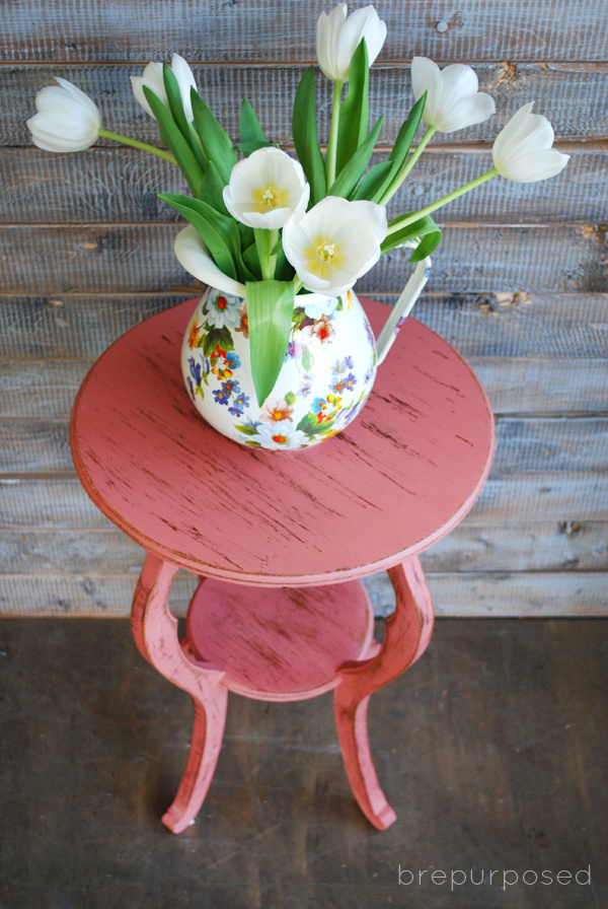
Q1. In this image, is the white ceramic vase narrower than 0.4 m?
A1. Yes

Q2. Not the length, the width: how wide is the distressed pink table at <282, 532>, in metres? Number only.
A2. 0.372

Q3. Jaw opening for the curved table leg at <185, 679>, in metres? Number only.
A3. 0.059

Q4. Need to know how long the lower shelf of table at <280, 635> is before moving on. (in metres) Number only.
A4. 0.240

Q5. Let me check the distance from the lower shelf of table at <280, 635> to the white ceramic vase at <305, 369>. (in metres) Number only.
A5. 0.486

